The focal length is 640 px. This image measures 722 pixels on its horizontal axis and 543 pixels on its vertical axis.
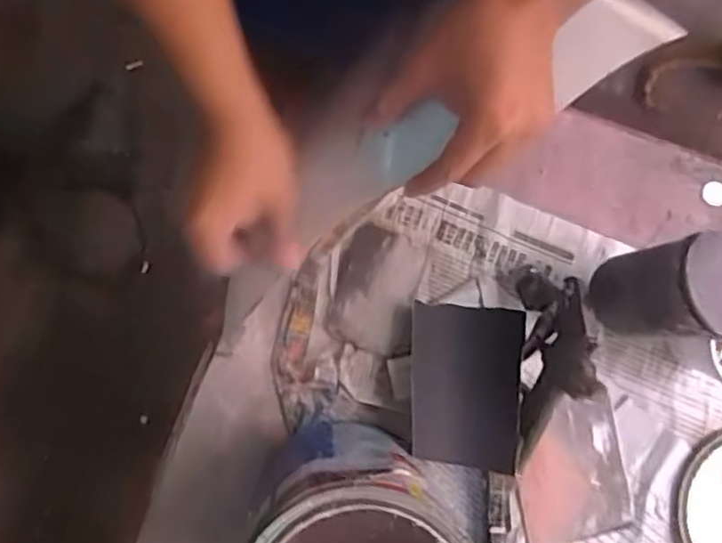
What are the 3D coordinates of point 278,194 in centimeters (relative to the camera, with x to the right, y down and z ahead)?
(-6.2, -5.8, 47.2)

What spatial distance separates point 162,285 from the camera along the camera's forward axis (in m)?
1.363

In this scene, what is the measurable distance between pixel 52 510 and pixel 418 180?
123.9 cm

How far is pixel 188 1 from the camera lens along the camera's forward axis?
0.400m

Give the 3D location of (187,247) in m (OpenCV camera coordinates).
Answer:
(-0.376, -0.052, 1.362)

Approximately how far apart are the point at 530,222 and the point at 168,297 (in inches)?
36.70

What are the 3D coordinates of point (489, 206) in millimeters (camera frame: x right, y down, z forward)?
(125, -66, 635)

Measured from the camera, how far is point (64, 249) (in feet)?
4.435

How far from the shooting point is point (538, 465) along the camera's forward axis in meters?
0.620

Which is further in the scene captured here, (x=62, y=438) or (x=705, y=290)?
(x=62, y=438)

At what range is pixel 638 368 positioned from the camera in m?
0.634

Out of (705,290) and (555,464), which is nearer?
(705,290)

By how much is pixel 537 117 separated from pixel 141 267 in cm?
111.1

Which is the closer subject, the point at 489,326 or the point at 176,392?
the point at 489,326

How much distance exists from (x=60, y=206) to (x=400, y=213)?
0.978m

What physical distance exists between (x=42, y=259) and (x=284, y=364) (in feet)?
3.187

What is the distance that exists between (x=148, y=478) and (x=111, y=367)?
0.794ft

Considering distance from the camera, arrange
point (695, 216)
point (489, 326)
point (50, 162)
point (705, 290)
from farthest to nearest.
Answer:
point (50, 162), point (695, 216), point (489, 326), point (705, 290)

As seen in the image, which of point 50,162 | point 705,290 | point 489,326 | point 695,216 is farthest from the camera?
point 50,162

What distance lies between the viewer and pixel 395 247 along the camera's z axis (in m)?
0.622

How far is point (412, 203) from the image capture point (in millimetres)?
635

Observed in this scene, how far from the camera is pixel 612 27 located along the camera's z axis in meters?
0.487

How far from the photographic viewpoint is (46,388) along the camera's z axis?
4.451 ft
